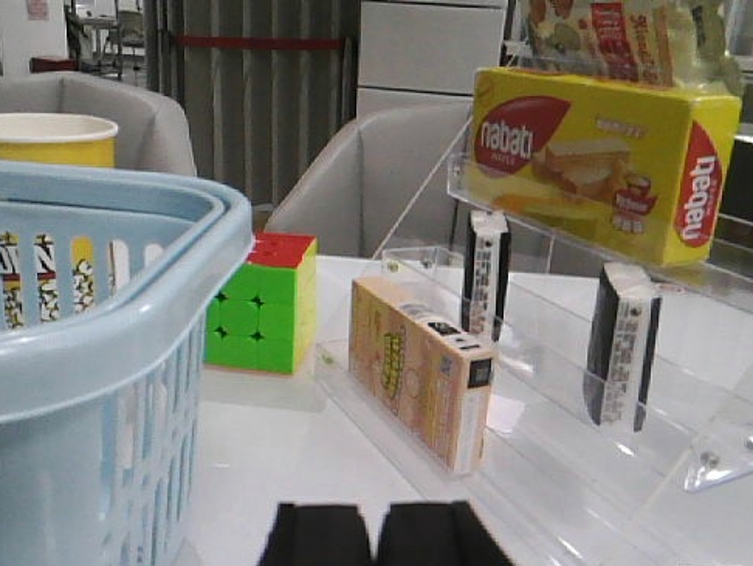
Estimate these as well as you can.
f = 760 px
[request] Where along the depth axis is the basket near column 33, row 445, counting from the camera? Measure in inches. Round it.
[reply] approx. 8 in
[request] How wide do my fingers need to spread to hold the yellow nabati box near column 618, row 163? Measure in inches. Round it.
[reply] approx. 4 in
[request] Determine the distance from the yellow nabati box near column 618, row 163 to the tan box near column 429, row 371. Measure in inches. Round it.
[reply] approx. 6 in
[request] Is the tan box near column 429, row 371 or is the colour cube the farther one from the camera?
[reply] the colour cube
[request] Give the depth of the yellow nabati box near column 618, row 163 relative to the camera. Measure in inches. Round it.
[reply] approx. 17 in
